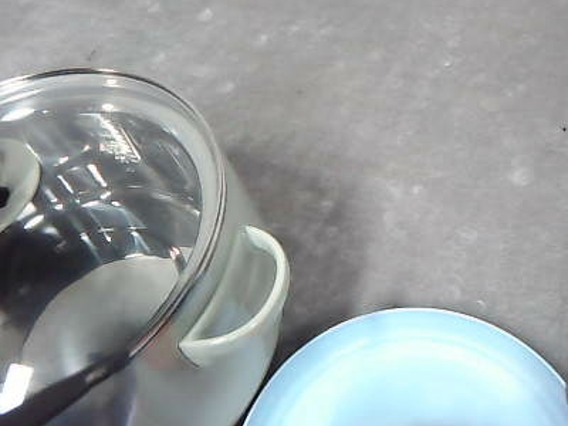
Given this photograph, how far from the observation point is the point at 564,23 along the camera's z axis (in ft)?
1.767

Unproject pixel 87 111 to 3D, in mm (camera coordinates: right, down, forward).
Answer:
(-118, -61, 408)

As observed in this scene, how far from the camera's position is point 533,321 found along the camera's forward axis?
38.8cm

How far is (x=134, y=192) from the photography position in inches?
17.39

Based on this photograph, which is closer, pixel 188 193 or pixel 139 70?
pixel 188 193

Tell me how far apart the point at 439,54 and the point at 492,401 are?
1.030 feet

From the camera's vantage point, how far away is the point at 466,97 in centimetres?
51.6

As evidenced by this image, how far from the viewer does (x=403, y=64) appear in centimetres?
55.6

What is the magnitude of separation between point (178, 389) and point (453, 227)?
0.228 m

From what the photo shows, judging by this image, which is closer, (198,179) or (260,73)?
(198,179)

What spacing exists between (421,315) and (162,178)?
18.9cm

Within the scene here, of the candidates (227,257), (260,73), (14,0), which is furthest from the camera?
(14,0)

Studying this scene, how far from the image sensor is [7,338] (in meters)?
0.433

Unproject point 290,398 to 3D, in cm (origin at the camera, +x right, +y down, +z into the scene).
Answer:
(0.4, 11.2, 38.5)

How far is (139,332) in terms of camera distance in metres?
0.291

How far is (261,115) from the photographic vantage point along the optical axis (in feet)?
1.834

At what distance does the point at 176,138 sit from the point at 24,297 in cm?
16.2

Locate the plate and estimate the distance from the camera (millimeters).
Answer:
[355,389], 387 millimeters
